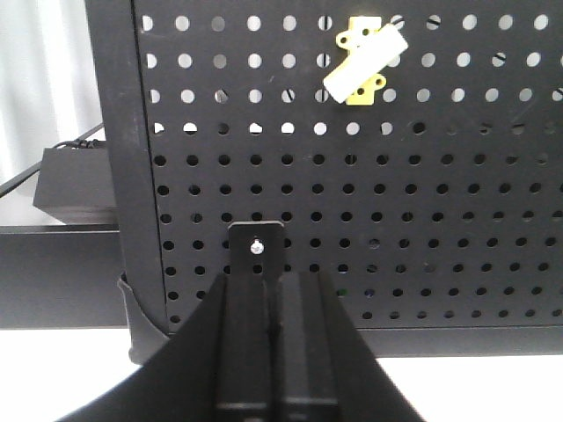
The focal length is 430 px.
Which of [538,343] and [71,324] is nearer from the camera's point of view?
[538,343]

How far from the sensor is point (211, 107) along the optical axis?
0.676 feet

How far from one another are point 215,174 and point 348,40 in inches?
3.50

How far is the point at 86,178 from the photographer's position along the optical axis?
27.7cm

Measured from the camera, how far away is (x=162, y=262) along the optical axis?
0.239m

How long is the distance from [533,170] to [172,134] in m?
0.179

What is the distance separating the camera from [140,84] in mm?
202

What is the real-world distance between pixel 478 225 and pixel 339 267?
0.076 m

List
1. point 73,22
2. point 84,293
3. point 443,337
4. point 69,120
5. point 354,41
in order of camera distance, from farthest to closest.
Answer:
1. point 69,120
2. point 73,22
3. point 84,293
4. point 443,337
5. point 354,41

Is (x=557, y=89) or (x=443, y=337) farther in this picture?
(x=443, y=337)

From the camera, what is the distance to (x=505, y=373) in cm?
25.6

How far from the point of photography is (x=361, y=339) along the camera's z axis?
0.270ft

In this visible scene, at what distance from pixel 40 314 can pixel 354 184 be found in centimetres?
21.9

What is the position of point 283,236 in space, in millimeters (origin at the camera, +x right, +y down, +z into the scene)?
(7, 24, 230)

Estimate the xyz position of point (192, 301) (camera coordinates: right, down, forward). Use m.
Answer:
(-0.045, 0.062, 0.247)

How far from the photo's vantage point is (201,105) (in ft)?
0.674

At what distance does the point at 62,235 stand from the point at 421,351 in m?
0.226

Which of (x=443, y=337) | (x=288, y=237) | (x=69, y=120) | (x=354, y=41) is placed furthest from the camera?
(x=69, y=120)

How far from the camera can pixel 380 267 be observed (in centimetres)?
24.0

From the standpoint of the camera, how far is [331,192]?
0.223 metres

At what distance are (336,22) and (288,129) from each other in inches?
2.07

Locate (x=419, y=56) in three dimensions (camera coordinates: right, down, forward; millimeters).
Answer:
(67, -61, 198)

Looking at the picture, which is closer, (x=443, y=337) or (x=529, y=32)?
(x=529, y=32)
